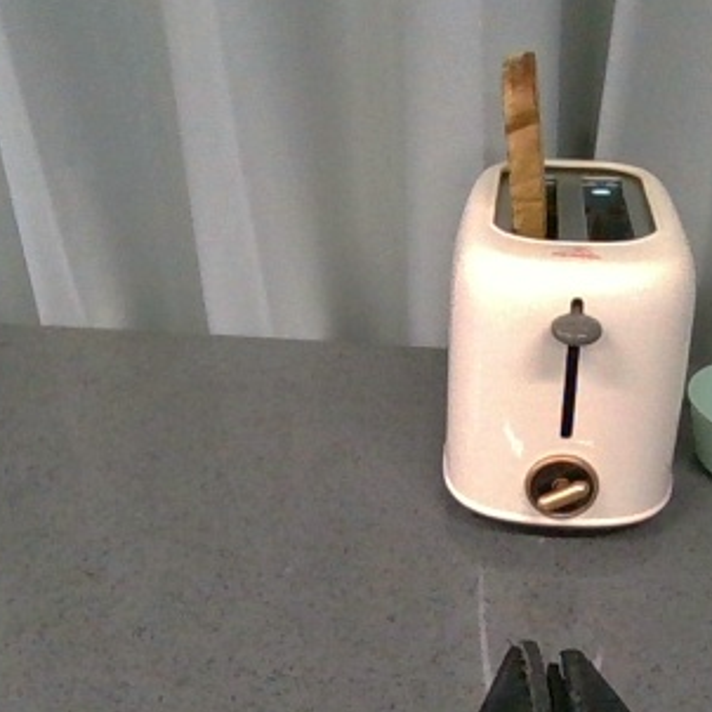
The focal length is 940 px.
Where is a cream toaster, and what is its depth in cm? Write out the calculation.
Position in the image: (567, 321)
Edge pixels: (451, 338), (687, 349)
Span in pixels = √((687 − 451)² + (349 − 338)²) = 236 px
Real span ≈ 12.3 cm
Distance = focal length × real span / span in pixels = 940 × 12.3 / 236 = 49.0 cm
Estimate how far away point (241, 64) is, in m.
0.643
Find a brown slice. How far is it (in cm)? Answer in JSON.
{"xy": [519, 69], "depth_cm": 50.2}
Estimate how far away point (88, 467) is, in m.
0.607
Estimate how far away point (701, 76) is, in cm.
64.2
